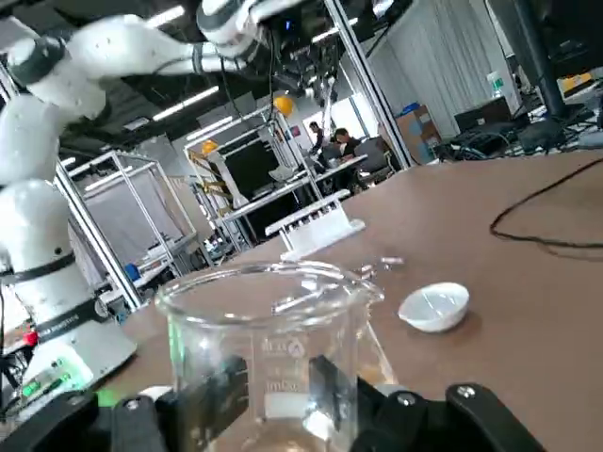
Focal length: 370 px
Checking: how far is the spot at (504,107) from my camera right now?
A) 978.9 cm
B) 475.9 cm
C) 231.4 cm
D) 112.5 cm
D
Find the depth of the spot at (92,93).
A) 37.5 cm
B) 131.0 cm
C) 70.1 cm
C
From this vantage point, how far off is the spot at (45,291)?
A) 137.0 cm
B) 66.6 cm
B
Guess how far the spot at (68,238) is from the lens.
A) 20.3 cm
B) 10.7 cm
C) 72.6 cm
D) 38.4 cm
C
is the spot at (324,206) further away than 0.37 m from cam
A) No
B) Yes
B
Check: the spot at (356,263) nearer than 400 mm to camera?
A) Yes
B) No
B
